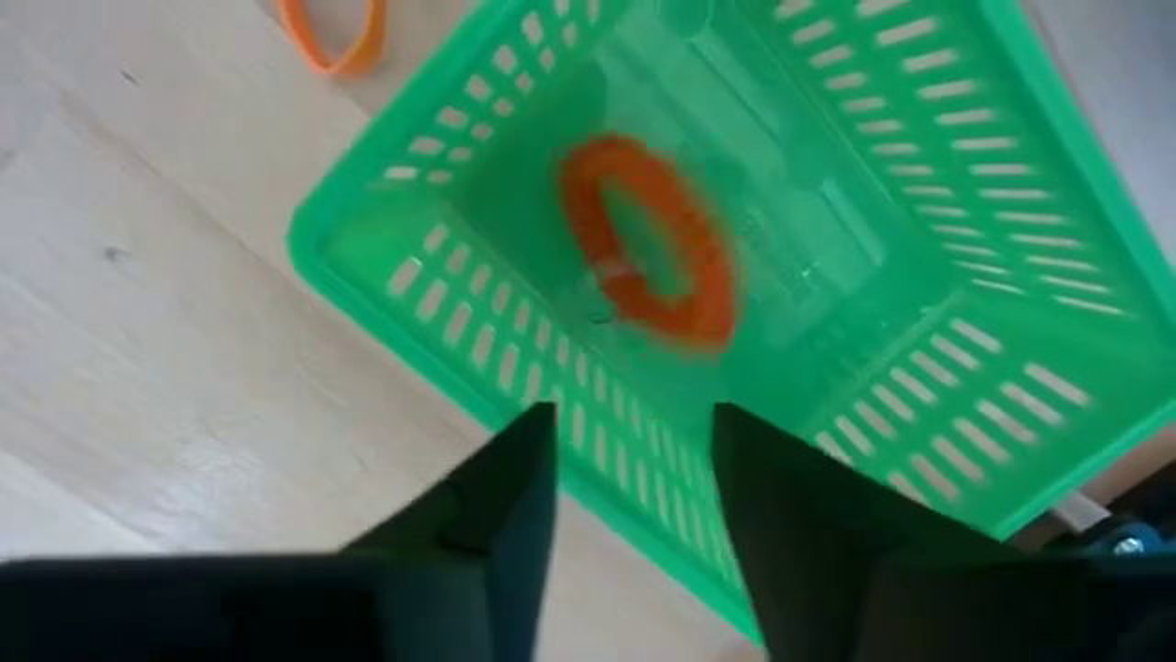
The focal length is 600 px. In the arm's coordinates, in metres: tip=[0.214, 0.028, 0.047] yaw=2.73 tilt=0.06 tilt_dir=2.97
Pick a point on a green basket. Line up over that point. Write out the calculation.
Green basket: pixel (952, 346)
Spot straight below the gripper: (612, 322)
Error right in the image ~ 0.095 m
Error up in the image ~ -0.004 m
Image right, in the arm's axes = (cos(yaw), sin(yaw)) = (cos(2.73), sin(2.73)) = (-0.916, 0.400)
Image up, in the arm's axes = (-sin(yaw), cos(yaw)) = (-0.400, -0.916)
Move = error right * image right + error up * image up = 0.095 * (-0.916, 0.400) + (-0.004) * (-0.400, -0.916) = (-0.085, 0.042) m
New position = tip + move = (0.214, 0.028) + (-0.085, 0.042) = (0.129, 0.070) m
Distance to move = sqrt((-0.085)**2 + 0.042**2) = 0.095 m
Already lined up (within 0.02 m)? 0.095 >= 0.02, so no
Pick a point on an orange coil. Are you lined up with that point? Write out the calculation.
Orange coil: pixel (691, 319)
Spot straight below the gripper: (612, 322)
Error right in the image ~ 0.022 m
Error up in the image ~ 0.001 m
Image right, in the arm's axes = (cos(yaw), sin(yaw)) = (cos(2.73), sin(2.73)) = (-0.916, 0.400)
Image up, in the arm's axes = (-sin(yaw), cos(yaw)) = (-0.400, -0.916)
Move = error right * image right + error up * image up = 0.022 * (-0.916, 0.400) + 0.001 * (-0.400, -0.916) = (-0.021, 0.008) m
New position = tip + move = (0.214, 0.028) + (-0.021, 0.008) = (0.193, 0.036) m
Distance to move = sqrt((-0.021)**2 + 0.008**2) = 0.022 m
Lined up (within 0.02 m)? 0.022 >= 0.02, so no
